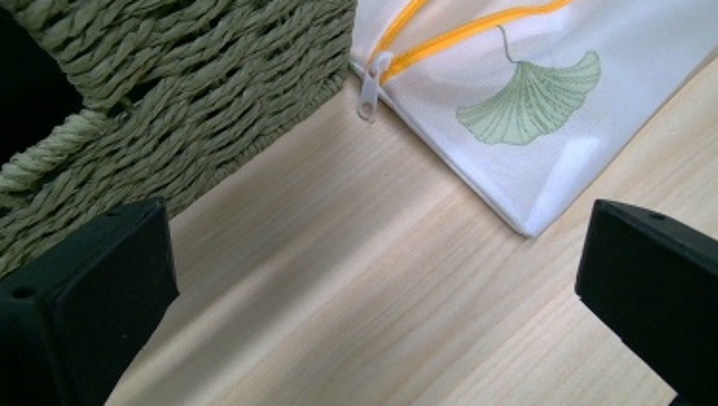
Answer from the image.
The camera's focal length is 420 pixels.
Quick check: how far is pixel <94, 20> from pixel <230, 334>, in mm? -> Around 109 millimetres.
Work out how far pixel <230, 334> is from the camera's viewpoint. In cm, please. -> Pixel <230, 334> sits about 14.9 centimetres away.
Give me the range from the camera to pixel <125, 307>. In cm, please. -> 7.0 centimetres or so.
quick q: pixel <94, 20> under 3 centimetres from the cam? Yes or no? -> No
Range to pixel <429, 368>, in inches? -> The depth is 5.9 inches.
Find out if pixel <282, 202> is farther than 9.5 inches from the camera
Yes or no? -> No
